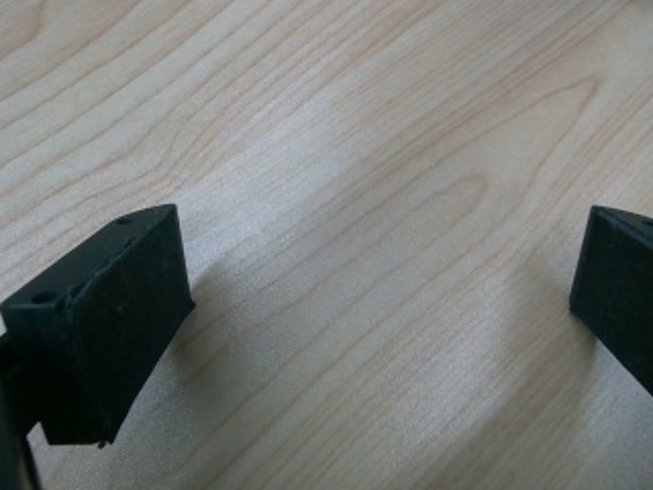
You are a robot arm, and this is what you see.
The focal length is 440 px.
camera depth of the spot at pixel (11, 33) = 13 cm.
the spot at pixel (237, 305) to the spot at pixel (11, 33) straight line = 11 cm.
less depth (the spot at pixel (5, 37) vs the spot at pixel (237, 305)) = The spot at pixel (237, 305).
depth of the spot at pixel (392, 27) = 13 cm.
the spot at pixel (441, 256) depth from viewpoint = 10 cm.
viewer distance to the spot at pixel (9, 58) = 13 cm.
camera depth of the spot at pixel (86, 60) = 13 cm.
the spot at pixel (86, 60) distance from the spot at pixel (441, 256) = 11 cm.
